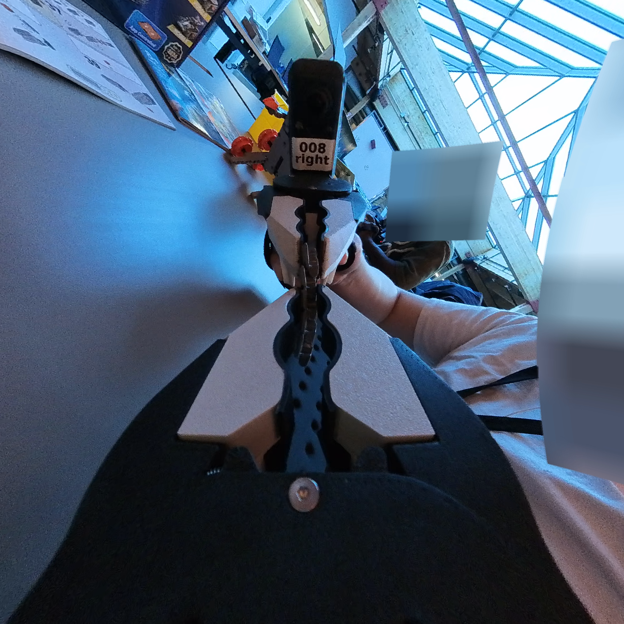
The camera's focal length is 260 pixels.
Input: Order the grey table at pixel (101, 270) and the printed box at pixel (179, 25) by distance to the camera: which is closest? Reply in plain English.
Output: In the comparison between the grey table at pixel (101, 270) and the printed box at pixel (179, 25), the closer to the camera is the grey table.
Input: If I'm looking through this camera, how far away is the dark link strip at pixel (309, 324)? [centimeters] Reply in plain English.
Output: In camera coordinates, the dark link strip at pixel (309, 324) has a depth of 14.2 cm.
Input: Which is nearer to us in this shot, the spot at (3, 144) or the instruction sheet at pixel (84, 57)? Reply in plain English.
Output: In this photo, of the spot at (3, 144) and the instruction sheet at pixel (84, 57), the one closer to the camera is the spot at (3, 144).
